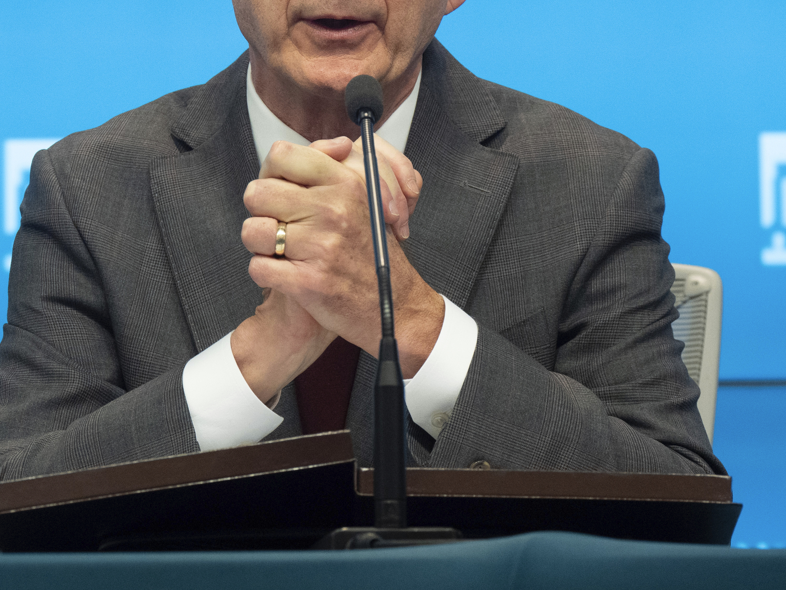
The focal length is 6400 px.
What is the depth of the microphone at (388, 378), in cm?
288.4
